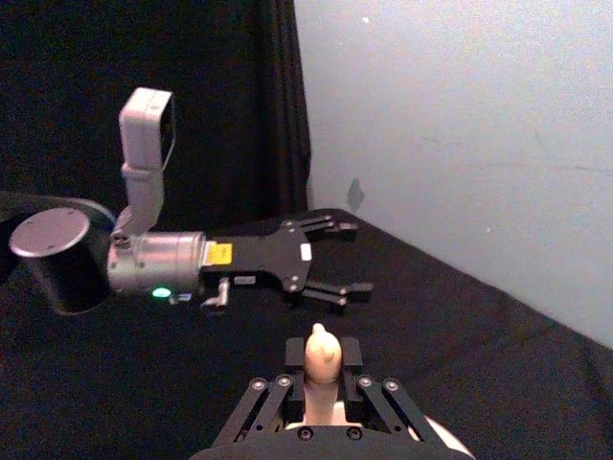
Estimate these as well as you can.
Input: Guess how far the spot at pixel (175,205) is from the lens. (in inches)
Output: The spot at pixel (175,205) is at a depth of 36.4 inches.
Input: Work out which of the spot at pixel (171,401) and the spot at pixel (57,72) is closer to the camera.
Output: Between the spot at pixel (171,401) and the spot at pixel (57,72), the one that comes first in depth is the spot at pixel (171,401).
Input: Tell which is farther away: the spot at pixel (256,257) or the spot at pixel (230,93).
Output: Checking the spot at pixel (256,257) against the spot at pixel (230,93), the farther from the camera turns out to be the spot at pixel (230,93).
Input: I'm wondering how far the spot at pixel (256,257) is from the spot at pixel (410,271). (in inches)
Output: From the spot at pixel (410,271) to the spot at pixel (256,257) it is 12.2 inches.
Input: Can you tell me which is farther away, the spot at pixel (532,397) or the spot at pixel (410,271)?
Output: Comparing the spot at pixel (532,397) with the spot at pixel (410,271), the object at greater depth is the spot at pixel (410,271).
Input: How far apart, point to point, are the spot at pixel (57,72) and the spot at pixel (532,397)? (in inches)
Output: The Euclidean distance from the spot at pixel (57,72) to the spot at pixel (532,397) measures 36.9 inches.
